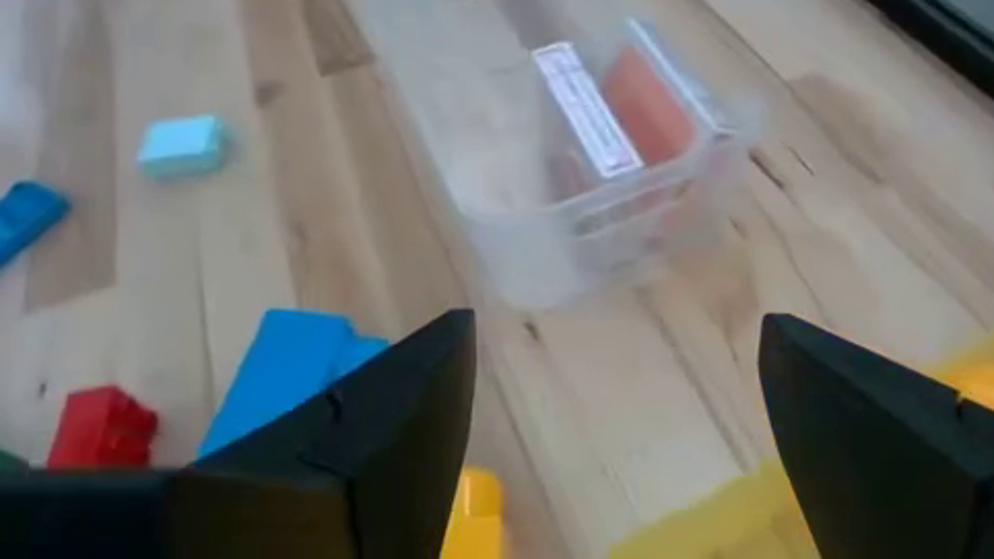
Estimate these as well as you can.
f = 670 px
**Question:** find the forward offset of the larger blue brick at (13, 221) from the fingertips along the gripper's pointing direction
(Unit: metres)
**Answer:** Approx. 0.248 metres.

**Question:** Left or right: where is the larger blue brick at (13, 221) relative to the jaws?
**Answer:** Left, as far as I can tell.

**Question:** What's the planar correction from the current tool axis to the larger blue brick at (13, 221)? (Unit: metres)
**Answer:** The gripper should go 0.311 metres to the left and 0.071 metres down.

